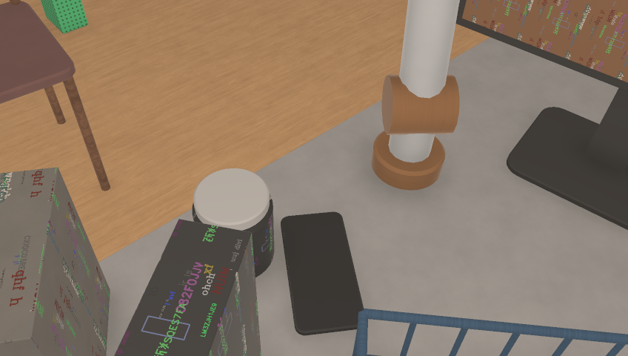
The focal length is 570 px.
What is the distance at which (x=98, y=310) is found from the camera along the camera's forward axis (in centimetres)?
57.0

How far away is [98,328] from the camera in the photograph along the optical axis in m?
0.564

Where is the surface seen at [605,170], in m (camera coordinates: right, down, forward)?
(0.395, -0.010, 0.773)

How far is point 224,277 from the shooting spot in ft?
1.339

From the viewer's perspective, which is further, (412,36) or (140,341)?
(412,36)

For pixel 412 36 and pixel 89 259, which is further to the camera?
pixel 412 36

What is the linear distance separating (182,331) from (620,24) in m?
0.590

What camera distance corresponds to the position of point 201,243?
42.7 cm

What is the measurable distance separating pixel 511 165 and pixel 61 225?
56.7cm

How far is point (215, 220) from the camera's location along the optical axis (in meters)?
0.570

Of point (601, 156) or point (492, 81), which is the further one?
point (492, 81)

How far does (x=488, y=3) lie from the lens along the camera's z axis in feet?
2.431

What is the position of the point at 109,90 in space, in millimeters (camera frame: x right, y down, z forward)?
(-763, -327, 2125)

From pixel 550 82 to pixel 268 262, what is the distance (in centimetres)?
57.0

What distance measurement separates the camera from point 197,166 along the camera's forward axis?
1872mm

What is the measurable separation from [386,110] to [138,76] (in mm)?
1696

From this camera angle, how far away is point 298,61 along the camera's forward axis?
2288 millimetres
